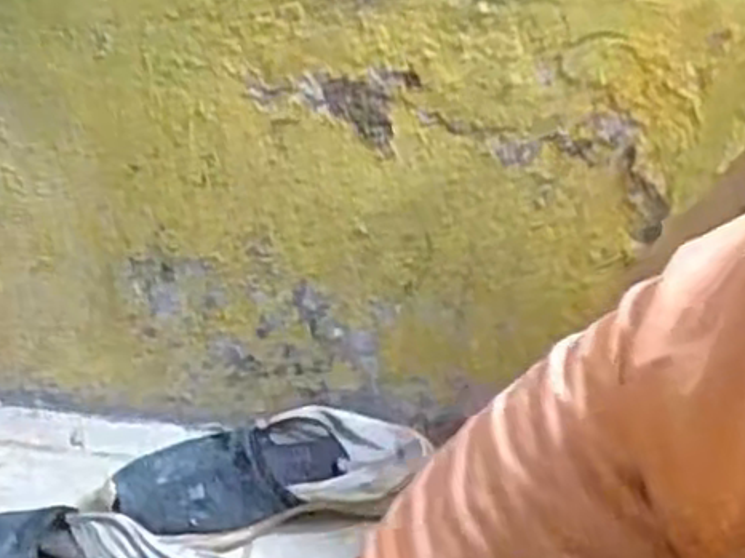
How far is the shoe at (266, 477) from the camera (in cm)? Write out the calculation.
Edges: (103, 508), (428, 441)
Physical size across the view ~ 26.7 cm
Size in the image = sqrt((428 - 103)**2 + (508 - 441)**2) = 332 px
Focal length ~ 1050 px
Depth = focal length * physical size / size in the image = 1050 * 26.7 / 332 = 84.4 cm
